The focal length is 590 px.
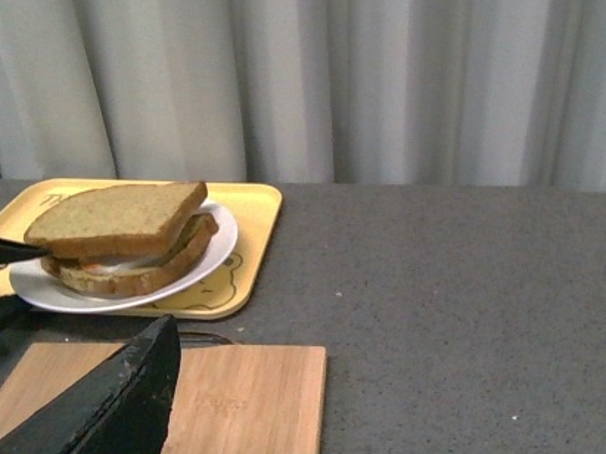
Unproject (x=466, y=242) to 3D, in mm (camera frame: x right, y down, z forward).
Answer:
(174, 16, 611)

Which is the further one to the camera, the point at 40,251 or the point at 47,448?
the point at 40,251

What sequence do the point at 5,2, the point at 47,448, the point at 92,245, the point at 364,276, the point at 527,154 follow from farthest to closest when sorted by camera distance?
the point at 527,154
the point at 5,2
the point at 364,276
the point at 92,245
the point at 47,448

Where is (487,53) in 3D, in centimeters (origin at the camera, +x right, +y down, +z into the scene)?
(21.0, -19.8, 64.4)

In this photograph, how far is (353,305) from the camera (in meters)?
0.54

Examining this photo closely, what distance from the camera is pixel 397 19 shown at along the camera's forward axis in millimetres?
627

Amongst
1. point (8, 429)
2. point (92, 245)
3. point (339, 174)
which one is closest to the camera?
point (8, 429)

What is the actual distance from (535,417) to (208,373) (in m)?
0.24

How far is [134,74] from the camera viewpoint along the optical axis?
68.1cm

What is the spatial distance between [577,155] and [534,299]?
27.2cm

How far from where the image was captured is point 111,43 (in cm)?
67.2

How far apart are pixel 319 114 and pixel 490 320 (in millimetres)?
325

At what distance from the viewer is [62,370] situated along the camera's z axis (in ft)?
1.55

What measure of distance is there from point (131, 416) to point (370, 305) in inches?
18.03

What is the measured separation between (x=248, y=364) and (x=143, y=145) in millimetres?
374

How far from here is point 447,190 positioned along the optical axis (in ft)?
2.33

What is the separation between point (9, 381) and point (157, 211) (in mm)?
169

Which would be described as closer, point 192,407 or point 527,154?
point 192,407

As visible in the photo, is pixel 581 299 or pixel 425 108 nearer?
pixel 581 299

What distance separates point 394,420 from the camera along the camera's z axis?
0.42m

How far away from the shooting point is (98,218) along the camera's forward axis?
0.52m

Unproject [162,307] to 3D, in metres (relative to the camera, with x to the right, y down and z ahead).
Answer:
(-0.124, 0.072, 0.546)

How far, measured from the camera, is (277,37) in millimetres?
645
